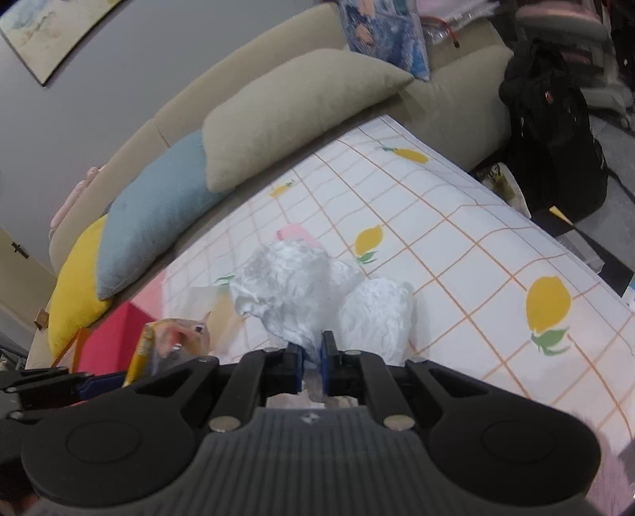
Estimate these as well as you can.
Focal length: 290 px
Q1. From the camera, how far is point (x=285, y=119), in centimetres? Format: JSON
A1. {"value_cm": 49}

Q2. Is point (x=197, y=66) nearer to the camera than point (x=351, y=46), or the other way round? Format: JSON
A2. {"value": "point (x=351, y=46)"}

Q3. distance camera point (x=493, y=87)
In centimetres, please. Format: JSON
A3. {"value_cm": 52}

Q4. Tell me the distance between the camera and point (x=324, y=55). In centimetres, please. Format: JSON
A4. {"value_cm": 59}

Q5. What's the distance between point (x=197, y=66) and point (x=285, y=119), in centimetres? Format: JSON
A5. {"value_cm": 97}

Q6. Which lies at a shorter distance from the camera: point (x=75, y=250) or point (x=442, y=75)? Format: JSON
A6. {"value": "point (x=442, y=75)"}

Q7. Taking depth into account, what's the distance between point (x=324, y=55) and point (x=351, y=46), in centimetres? Format: JSON
A7. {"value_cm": 15}

